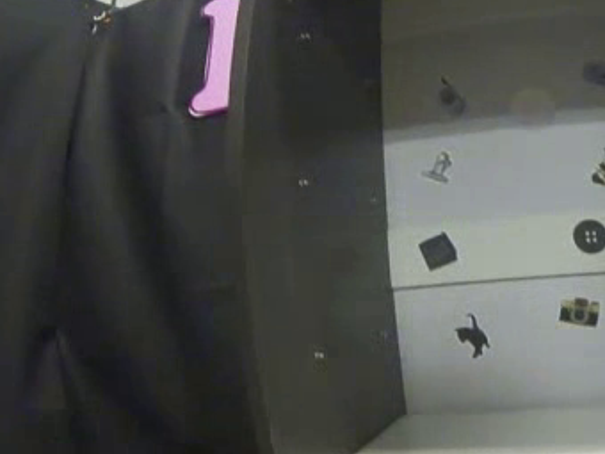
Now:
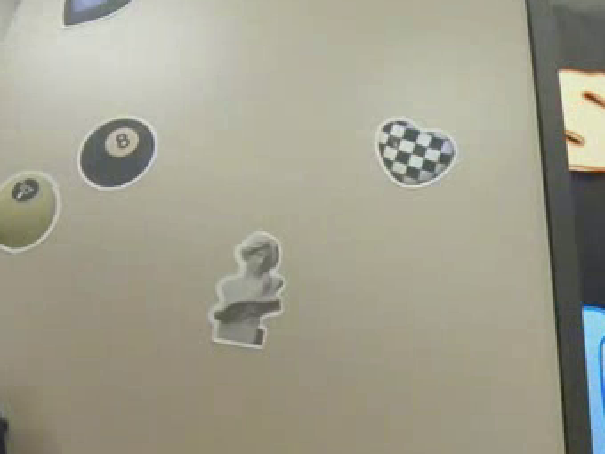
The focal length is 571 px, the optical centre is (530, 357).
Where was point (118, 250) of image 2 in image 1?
moved
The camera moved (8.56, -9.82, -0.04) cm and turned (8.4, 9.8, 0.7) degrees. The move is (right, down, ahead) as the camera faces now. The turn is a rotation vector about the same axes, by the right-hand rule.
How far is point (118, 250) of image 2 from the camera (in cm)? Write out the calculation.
Match in image 1: it moved, so can't triangulate
Depth ≈ 25.0 cm
